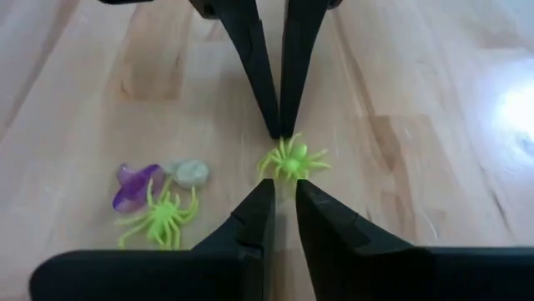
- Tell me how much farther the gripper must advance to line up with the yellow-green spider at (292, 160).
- Roughly 0.7 inches
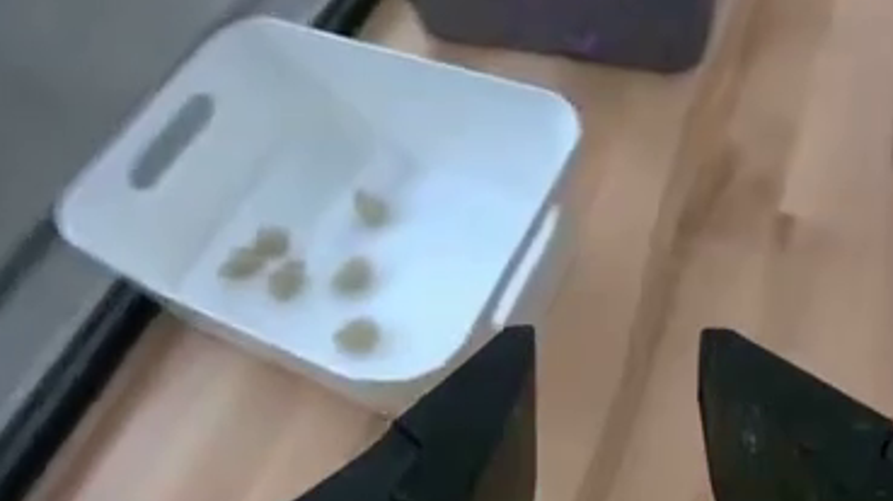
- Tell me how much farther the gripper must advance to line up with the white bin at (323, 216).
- Roughly 11.0 inches
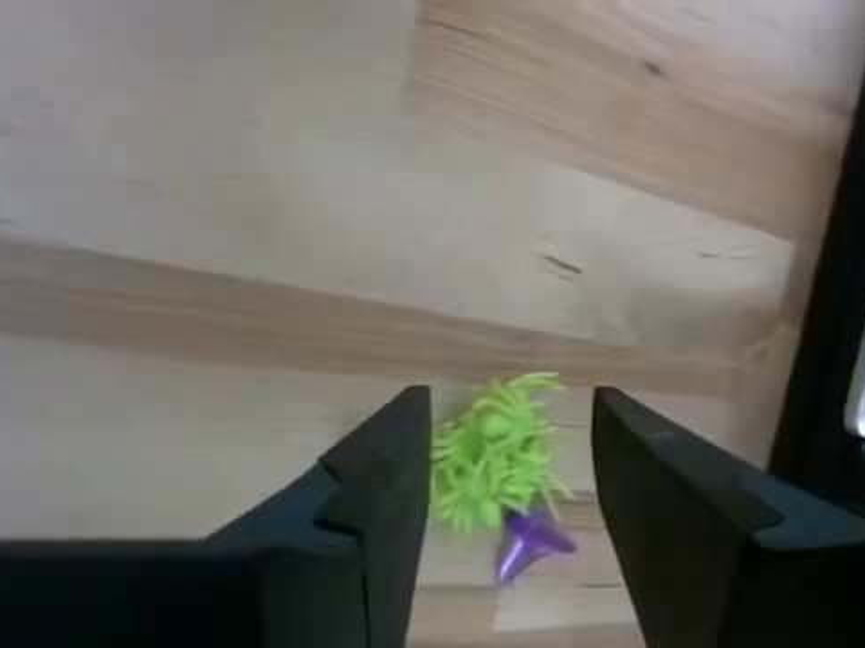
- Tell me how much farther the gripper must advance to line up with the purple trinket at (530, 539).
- Roughly 1.4 inches
